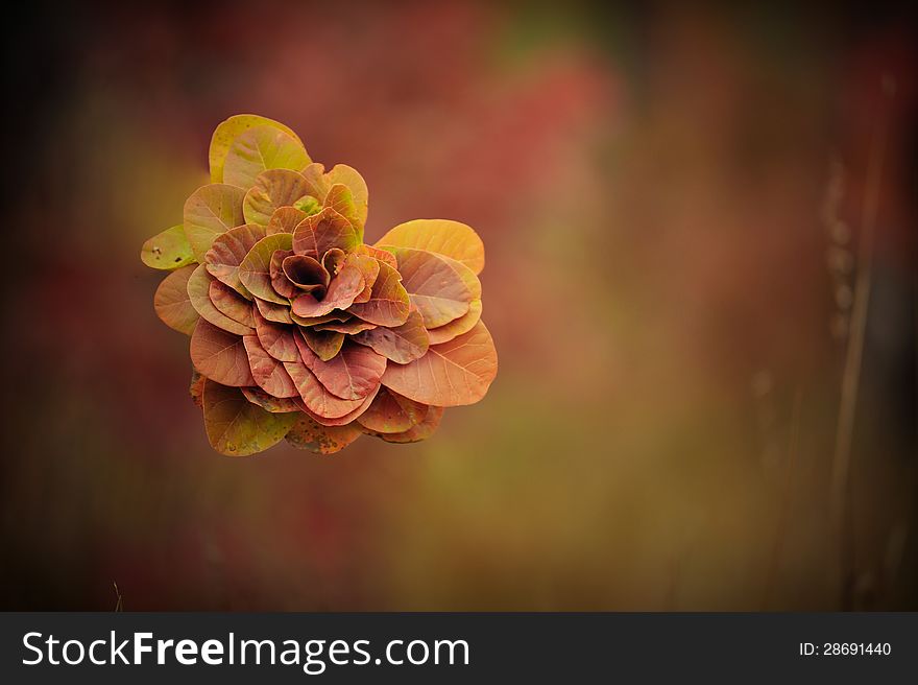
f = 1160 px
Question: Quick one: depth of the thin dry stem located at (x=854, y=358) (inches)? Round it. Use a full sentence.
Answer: The estimated depth of the thin dry stem located at (x=854, y=358) from the camera is 26 in.

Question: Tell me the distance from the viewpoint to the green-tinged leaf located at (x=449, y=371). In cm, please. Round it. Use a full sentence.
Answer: The green-tinged leaf located at (x=449, y=371) sits 50 cm from the camera.

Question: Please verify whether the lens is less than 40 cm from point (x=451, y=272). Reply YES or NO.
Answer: NO

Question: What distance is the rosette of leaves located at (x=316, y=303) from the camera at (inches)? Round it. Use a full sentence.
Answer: The distance from the camera to the rosette of leaves located at (x=316, y=303) is 19 in.

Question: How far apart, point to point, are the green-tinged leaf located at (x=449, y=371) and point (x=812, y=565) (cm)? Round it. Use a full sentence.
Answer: The distance from the green-tinged leaf located at (x=449, y=371) to point (x=812, y=565) is 28 cm.

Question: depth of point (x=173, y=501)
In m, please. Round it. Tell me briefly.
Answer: Point (x=173, y=501) has a depth from the camera of 0.61 m.

